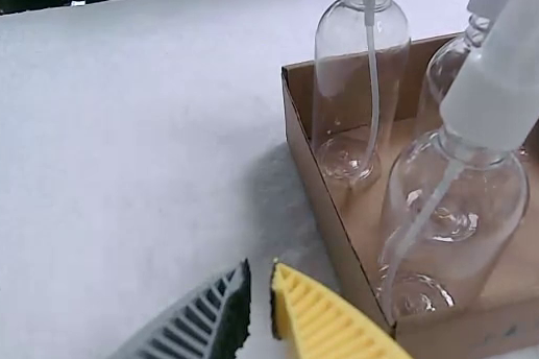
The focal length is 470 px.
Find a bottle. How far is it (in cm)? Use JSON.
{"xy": [362, 39], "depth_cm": 20.7}
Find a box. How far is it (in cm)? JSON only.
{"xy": [531, 304], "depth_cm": 17.4}
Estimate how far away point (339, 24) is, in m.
0.207
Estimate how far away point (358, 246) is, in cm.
25.7
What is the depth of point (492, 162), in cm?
14.2
